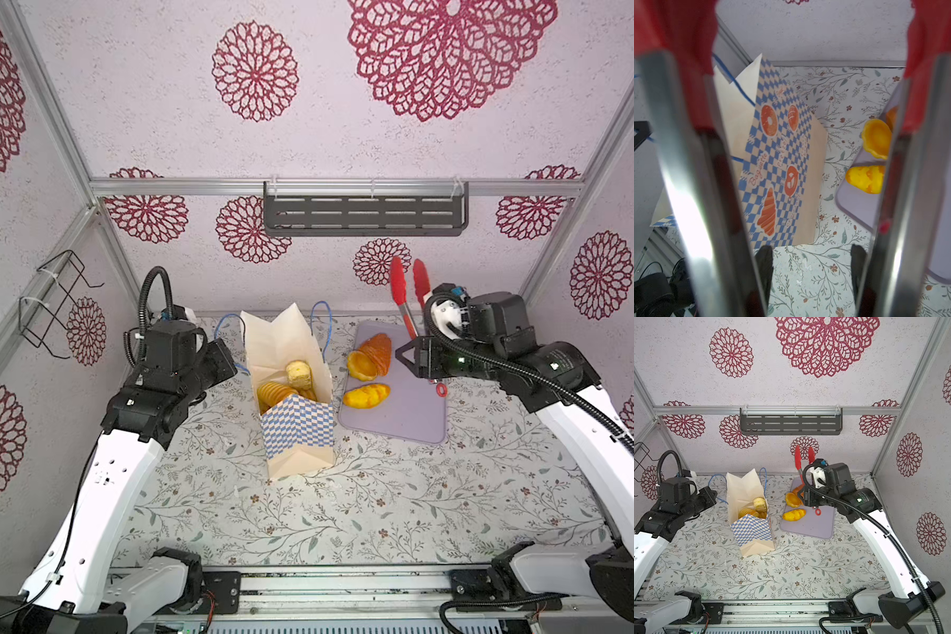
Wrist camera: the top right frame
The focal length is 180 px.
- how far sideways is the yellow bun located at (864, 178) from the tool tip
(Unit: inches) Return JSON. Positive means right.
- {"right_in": 4.7}
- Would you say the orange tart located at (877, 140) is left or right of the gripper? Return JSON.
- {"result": "right"}
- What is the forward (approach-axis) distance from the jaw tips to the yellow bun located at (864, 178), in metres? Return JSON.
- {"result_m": 0.264}
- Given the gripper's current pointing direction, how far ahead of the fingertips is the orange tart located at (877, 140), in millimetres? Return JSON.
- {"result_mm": 307}
